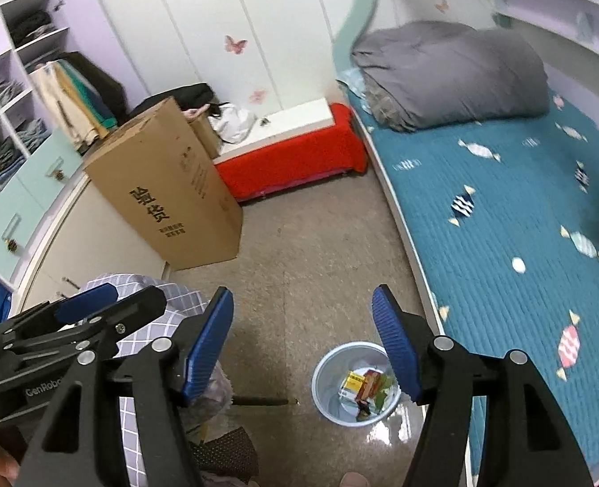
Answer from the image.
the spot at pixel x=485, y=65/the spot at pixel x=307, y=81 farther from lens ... The spot at pixel x=307, y=81
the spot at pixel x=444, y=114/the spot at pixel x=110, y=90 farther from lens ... The spot at pixel x=110, y=90
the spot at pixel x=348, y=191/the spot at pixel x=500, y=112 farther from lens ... The spot at pixel x=348, y=191
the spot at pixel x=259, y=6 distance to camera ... 101.1 centimetres
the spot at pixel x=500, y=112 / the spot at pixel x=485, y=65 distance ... 20.6 centimetres
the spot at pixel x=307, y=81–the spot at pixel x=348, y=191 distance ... 69.2 centimetres
